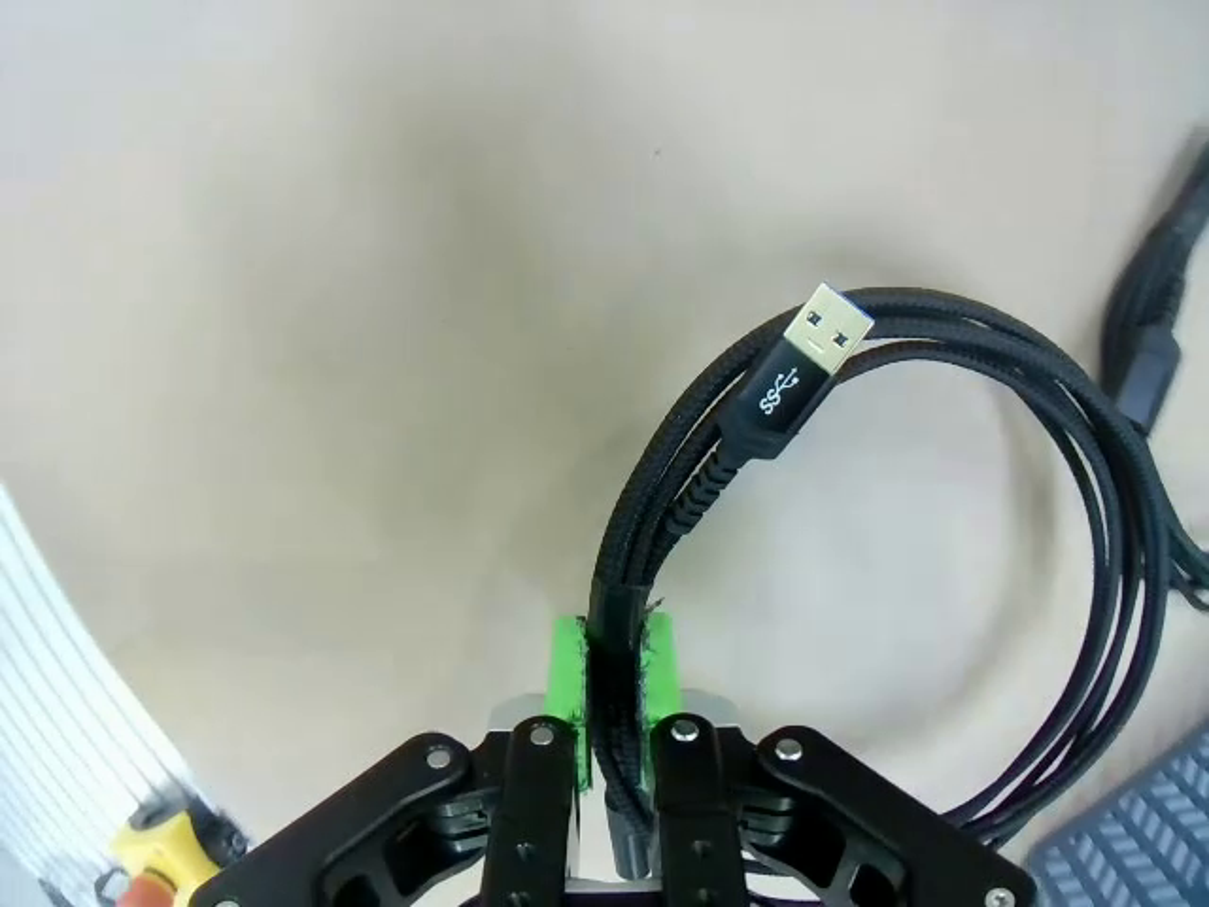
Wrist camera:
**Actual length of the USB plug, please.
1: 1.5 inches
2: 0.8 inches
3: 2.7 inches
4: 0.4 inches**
1

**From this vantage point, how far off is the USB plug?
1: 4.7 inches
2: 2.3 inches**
1

